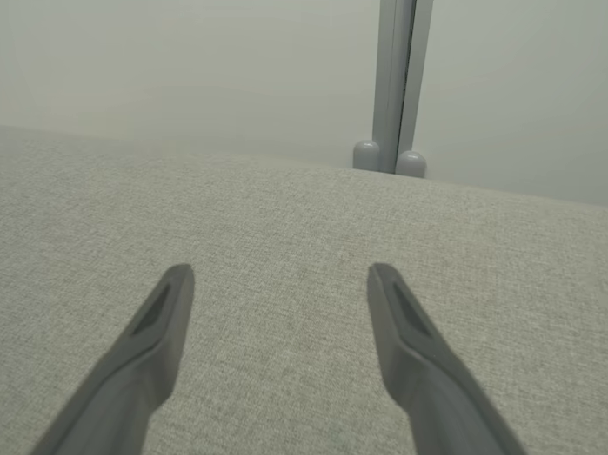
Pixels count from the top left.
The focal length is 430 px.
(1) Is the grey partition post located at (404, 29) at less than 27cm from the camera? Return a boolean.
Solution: false
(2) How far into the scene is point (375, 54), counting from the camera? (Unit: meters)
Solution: about 0.565m
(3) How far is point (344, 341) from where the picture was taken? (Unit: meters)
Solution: about 0.189m
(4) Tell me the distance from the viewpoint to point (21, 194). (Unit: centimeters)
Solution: about 30.3cm
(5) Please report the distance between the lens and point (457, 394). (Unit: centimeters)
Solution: about 7.2cm
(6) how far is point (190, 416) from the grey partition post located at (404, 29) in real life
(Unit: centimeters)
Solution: about 52.1cm
